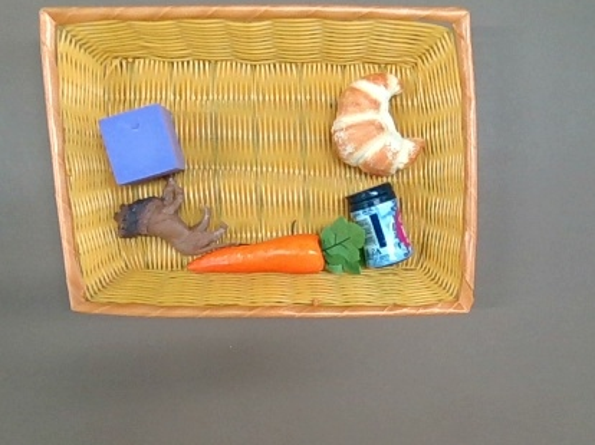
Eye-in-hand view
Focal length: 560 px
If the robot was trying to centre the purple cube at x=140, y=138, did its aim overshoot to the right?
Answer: Yes.
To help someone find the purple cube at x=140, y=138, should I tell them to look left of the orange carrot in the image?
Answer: Yes.
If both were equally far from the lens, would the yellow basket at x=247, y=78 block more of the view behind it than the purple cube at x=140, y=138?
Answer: Yes.
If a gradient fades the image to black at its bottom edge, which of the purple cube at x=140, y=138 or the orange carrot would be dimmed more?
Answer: The orange carrot.
